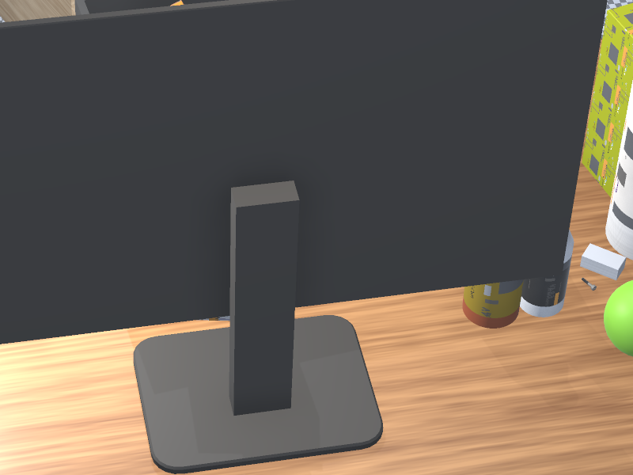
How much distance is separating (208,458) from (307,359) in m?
0.16

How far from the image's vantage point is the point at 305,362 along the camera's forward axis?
2.01 m

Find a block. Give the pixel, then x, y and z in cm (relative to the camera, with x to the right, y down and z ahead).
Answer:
[603,261], at (29.2, 2.5, 211.7)

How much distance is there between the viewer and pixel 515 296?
204.6 centimetres

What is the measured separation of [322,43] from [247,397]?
40.1 centimetres

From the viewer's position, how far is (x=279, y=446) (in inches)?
76.17

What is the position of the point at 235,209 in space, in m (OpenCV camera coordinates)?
(-0.069, -0.024, 1.777)

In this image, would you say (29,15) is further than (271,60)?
Yes

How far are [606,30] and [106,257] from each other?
1.991ft

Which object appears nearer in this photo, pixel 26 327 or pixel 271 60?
pixel 271 60

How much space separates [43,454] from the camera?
76.04 inches

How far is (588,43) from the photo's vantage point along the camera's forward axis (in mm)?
1759

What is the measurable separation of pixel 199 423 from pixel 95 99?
1.289 feet

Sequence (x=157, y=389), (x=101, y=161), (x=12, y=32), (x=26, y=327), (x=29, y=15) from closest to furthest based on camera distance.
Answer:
(x=12, y=32), (x=101, y=161), (x=26, y=327), (x=157, y=389), (x=29, y=15)

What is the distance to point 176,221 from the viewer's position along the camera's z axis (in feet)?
5.92

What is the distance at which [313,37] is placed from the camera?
1694 millimetres

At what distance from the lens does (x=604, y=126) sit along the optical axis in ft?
7.14

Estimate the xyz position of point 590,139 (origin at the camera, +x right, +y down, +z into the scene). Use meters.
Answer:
(0.291, -0.104, 2.213)
